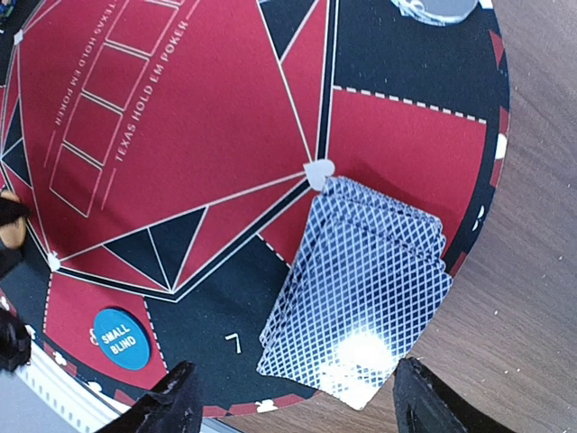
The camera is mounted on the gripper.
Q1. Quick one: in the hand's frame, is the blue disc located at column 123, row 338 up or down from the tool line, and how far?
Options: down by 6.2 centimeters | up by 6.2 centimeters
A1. down by 6.2 centimeters

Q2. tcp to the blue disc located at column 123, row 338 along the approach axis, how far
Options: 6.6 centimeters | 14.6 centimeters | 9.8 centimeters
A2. 6.6 centimeters

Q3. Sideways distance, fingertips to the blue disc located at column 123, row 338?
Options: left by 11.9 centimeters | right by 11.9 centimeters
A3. left by 11.9 centimeters

